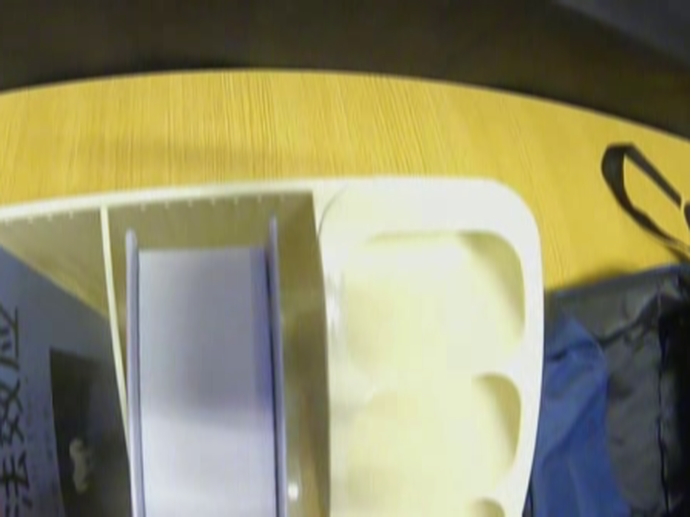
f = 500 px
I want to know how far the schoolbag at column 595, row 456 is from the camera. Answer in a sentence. Its depth is about 13.9 inches.
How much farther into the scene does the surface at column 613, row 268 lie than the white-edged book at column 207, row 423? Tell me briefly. Roughly 13.7 inches farther from the camera.
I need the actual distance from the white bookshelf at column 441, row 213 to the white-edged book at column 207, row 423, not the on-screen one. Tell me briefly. Best guess: 5.1 inches.
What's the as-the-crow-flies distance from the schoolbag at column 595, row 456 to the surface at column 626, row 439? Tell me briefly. Straight line: 1.5 inches.
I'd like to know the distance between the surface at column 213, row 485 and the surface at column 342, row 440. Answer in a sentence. They're about 3.2 inches apart.
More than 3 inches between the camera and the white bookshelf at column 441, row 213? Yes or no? Yes.
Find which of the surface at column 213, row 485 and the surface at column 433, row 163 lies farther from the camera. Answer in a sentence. I'd go with the surface at column 433, row 163.
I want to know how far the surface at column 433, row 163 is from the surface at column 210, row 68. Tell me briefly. ~8.9 inches
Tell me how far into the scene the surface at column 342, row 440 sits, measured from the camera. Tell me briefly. Approximately 6.8 inches.
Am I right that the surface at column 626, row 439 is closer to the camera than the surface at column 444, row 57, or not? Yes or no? Yes.
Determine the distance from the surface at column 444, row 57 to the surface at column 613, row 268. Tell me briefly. About 11.1 inches.
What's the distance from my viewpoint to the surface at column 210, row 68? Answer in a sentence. I'd say 16.5 inches.
